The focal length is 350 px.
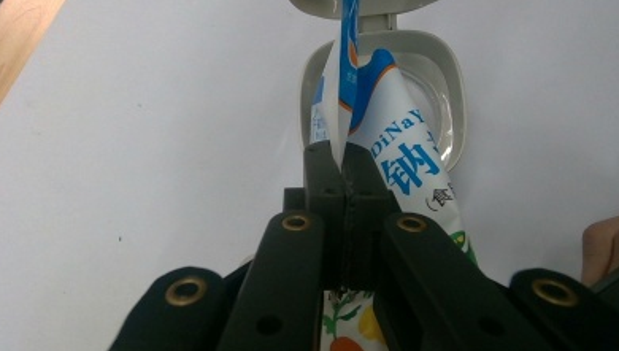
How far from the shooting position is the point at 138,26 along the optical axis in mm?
310

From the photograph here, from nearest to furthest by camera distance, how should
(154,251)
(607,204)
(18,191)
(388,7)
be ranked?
1. (388,7)
2. (607,204)
3. (154,251)
4. (18,191)

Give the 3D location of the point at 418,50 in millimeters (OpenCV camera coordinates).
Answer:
(53, -61, 168)

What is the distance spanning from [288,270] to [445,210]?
0.226 feet

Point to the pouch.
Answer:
(388, 140)

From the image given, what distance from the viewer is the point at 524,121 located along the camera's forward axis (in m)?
0.243

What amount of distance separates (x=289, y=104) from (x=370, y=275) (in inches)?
8.03

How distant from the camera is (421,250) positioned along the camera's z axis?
2.81 inches

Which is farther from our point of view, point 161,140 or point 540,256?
point 161,140

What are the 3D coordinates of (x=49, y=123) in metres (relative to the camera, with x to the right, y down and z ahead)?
(-0.234, -0.047, 0.309)

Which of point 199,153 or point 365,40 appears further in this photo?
point 199,153

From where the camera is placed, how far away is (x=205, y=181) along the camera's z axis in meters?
0.275

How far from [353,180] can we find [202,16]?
0.876 feet

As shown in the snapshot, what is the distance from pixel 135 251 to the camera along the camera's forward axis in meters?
0.275

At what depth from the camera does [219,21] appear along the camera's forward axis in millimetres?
297

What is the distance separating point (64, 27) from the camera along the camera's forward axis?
0.324 metres

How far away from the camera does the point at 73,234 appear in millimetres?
287

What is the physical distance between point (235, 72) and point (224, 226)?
0.126m
